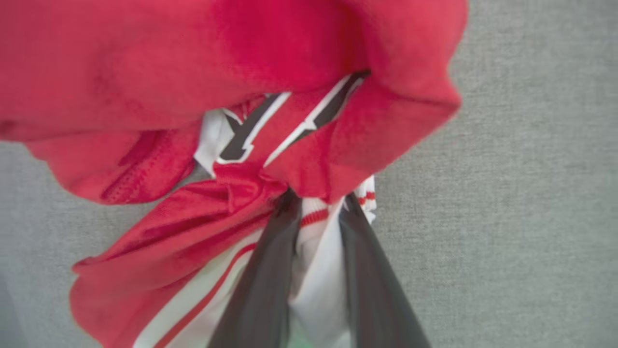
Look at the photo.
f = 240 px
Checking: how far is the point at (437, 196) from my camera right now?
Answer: Roughly 10 cm from the viewpoint.
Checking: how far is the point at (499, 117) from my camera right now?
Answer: Roughly 10 cm from the viewpoint.
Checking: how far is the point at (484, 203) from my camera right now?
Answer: Roughly 10 cm from the viewpoint.
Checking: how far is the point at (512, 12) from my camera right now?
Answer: Roughly 9 cm from the viewpoint.
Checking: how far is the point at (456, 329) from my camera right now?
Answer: Roughly 11 cm from the viewpoint.
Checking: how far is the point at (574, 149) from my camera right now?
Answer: Roughly 10 cm from the viewpoint.
